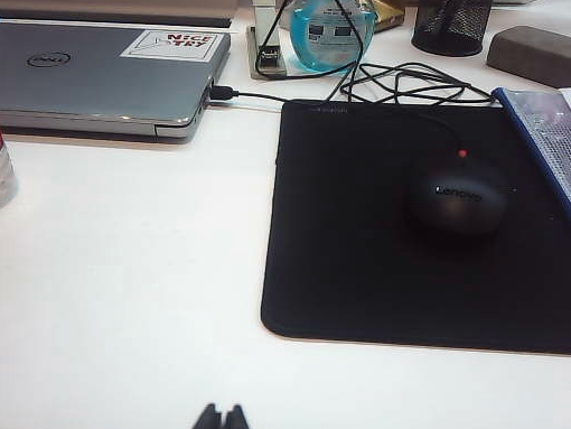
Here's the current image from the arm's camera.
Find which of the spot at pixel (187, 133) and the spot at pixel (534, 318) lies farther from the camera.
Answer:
the spot at pixel (187, 133)
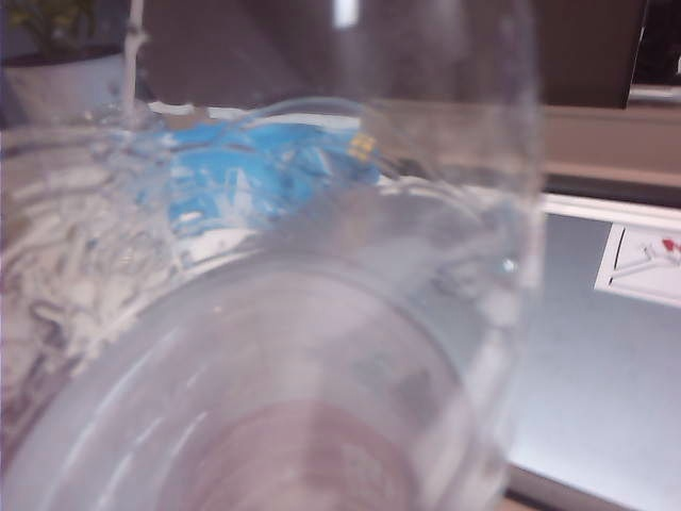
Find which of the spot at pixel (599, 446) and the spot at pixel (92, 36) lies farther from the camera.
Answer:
the spot at pixel (92, 36)
